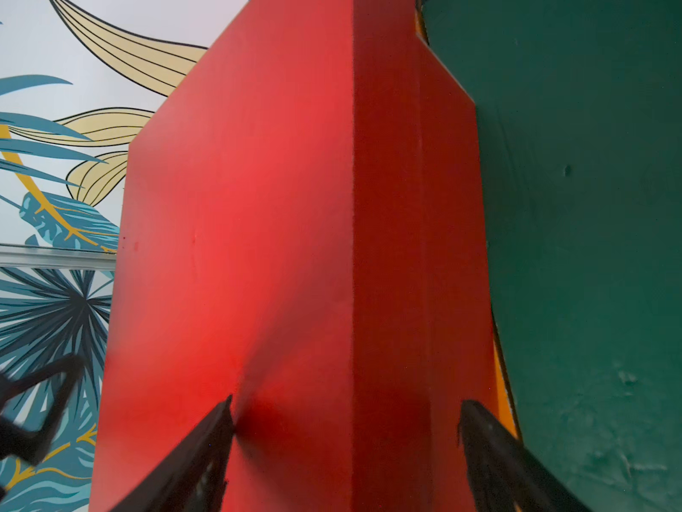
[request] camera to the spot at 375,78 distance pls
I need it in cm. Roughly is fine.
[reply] Somewhere near 9 centimeters.
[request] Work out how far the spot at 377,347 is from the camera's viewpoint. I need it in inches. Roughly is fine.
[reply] 3 inches, roughly.
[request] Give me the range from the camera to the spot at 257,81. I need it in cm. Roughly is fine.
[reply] That's 11 centimeters.
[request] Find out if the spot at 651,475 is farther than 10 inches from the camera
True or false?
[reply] False
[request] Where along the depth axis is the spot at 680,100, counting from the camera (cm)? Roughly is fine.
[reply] Maybe 12 centimeters.
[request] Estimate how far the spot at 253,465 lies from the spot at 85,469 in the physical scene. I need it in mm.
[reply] Best guess: 757 millimeters.
